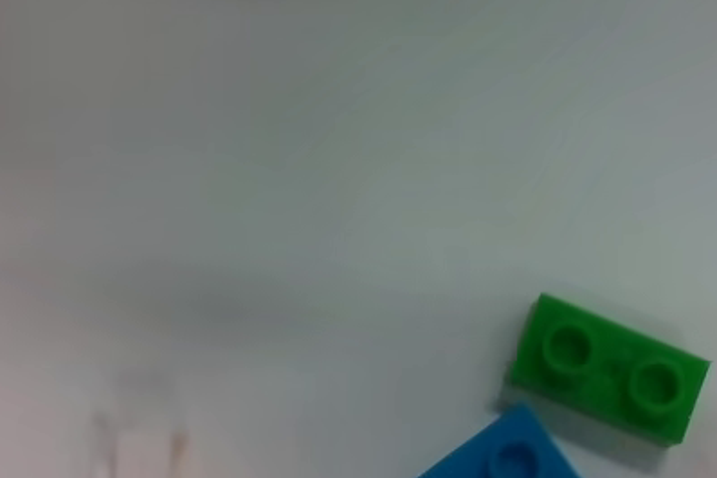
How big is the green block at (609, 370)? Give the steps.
True size ≈ 3.0 cm
Edges: (523, 337), (694, 404)
Size in the image = √((694 - 523)² + (404 - 337)²) = 184 px
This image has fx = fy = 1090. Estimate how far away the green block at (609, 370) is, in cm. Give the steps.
Distance = focal length × true size / size in the image = 1090 × 3.0 / 184 = 17.8 cm
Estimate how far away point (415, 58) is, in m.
0.21
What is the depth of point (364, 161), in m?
0.21
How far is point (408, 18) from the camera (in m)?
0.21
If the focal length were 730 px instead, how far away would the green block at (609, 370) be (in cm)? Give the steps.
Distance = focal length × true size / size in the image = 730 × 3.0 / 184 = 11.9 cm
